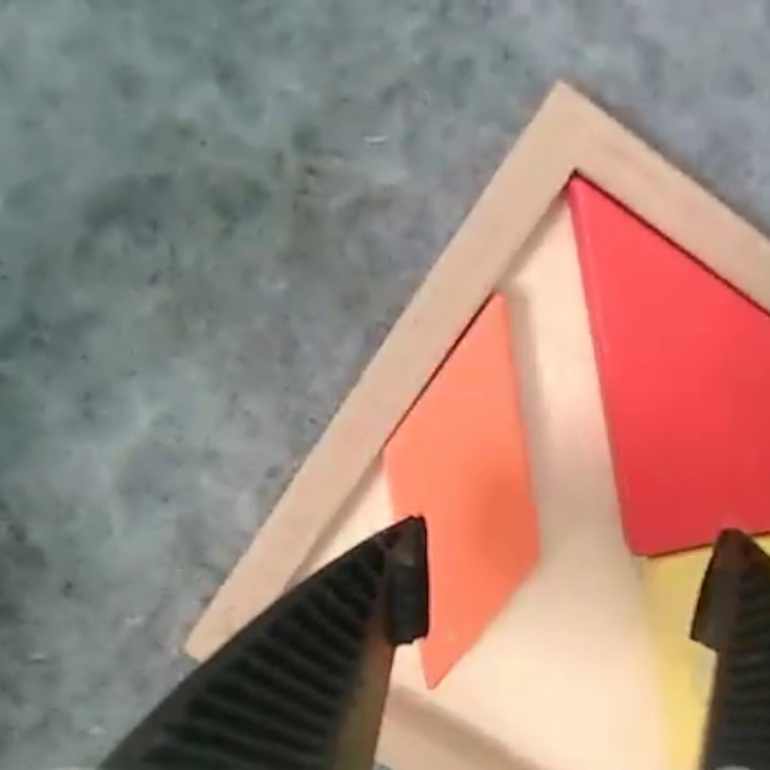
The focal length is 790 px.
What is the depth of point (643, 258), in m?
0.137
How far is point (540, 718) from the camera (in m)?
0.162
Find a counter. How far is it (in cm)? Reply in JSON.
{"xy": [119, 262], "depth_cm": 14.4}
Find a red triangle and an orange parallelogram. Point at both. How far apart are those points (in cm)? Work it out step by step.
Red triangle: at (727, 401), depth ≈ 14.2 cm
Orange parallelogram: at (467, 479), depth ≈ 14.6 cm
Offset across the image ≈ 4.9 cm
Depth offset = 14.6 - 14.2 = 0.4 cm
Distance = √(offset across the image² + depth offset²) = √(4.9² + 0.4²) = 4.9 cm
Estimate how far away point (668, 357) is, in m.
0.140
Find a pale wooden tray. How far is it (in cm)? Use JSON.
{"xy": [425, 333], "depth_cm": 13.9}
